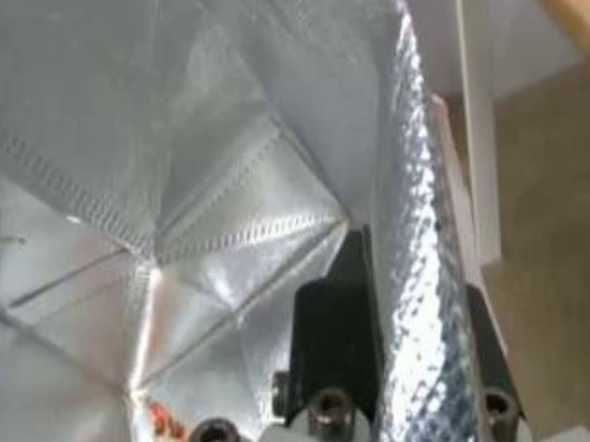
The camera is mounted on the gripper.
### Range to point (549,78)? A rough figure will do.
The depth is 1.6 m.

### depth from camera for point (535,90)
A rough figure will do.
Roughly 1.6 m.

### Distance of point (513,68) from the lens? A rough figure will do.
The depth is 1.6 m.

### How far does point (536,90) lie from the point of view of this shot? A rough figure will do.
I'd say 1.6 m.

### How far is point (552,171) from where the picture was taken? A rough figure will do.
It's roughly 1.4 m from the lens.

